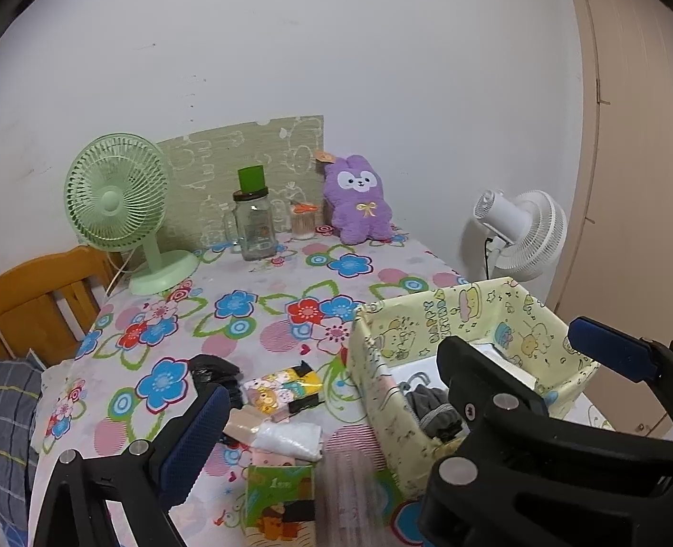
Q1. Tell me if the green desk fan seen at column 120, row 204 is farther away than the purple plush seen at column 357, row 199.
A1. No.

Q2. Need the closer of the white cloth packet seen at column 291, row 437 and the white fan seen at column 523, row 233 to the camera.
A2. The white cloth packet.

Q3. Need the farther of the spot at pixel column 446, row 124 and the floral tablecloth seen at column 257, row 304 from the camera.
A3. The spot at pixel column 446, row 124.

Q4. Is the distance from the camera to the cartoon tissue pack seen at column 286, row 389 smaller than the distance from the camera to the small jar seen at column 304, row 221?
A4. Yes.

